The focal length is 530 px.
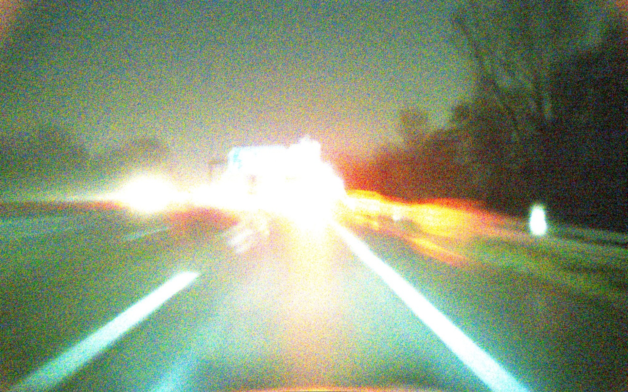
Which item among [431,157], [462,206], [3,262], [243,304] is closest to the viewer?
[243,304]

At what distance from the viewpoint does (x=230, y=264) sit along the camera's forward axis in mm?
11222

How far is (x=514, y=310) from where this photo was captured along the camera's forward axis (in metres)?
7.22

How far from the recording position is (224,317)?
6619mm

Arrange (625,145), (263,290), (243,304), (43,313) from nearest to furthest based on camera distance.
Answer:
(43,313) → (243,304) → (263,290) → (625,145)

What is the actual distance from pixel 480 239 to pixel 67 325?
38.3 feet

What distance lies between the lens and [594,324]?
6.43 meters

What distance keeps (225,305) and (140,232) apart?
42.2ft

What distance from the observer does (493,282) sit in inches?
366

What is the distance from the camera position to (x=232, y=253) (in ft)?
43.9

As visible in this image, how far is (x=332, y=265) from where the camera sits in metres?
11.7

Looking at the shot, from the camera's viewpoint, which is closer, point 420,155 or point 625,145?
point 420,155

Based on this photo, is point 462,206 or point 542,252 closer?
point 542,252

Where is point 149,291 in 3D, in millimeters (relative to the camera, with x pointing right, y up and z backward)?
(-2606, -1448, -8139)

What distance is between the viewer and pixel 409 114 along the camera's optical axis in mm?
38260

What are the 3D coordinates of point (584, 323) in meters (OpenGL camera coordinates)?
(3.25, -1.53, -6.46)

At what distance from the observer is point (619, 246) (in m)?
10.8

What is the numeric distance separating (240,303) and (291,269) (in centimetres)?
329

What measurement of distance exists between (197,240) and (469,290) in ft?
33.4

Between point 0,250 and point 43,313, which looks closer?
point 43,313

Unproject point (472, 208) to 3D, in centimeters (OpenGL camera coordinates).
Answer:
(541, -54, -1864)

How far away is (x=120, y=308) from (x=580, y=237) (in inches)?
326

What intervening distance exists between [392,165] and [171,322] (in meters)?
33.5
